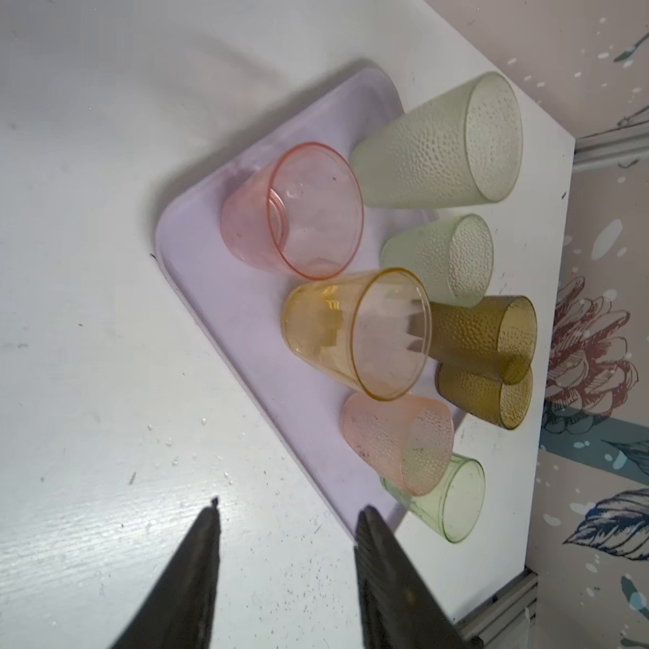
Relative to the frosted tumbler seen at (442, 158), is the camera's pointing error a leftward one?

yes

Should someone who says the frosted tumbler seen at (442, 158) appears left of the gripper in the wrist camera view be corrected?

yes

